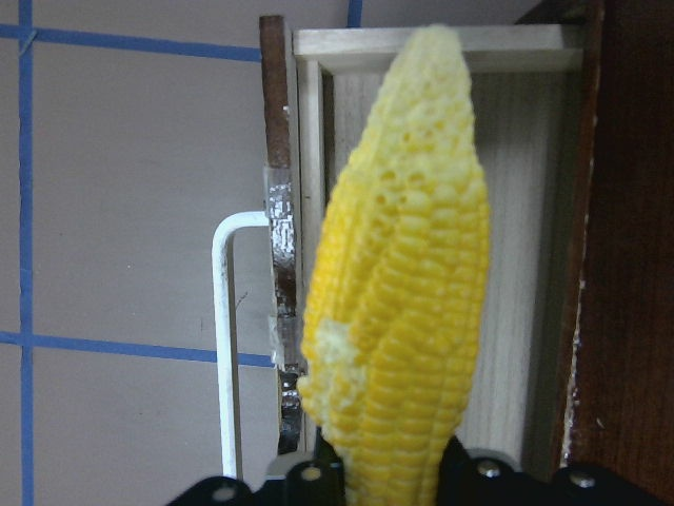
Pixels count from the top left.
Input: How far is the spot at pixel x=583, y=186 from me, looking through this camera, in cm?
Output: 18.0
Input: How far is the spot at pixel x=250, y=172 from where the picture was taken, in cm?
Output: 38.6
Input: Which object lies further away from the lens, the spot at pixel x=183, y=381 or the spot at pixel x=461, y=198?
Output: spot at pixel x=183, y=381
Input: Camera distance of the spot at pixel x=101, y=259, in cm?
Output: 39.5
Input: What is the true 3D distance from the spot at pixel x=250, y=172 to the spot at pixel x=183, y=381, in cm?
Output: 18.3
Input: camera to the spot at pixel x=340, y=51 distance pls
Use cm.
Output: 21.1
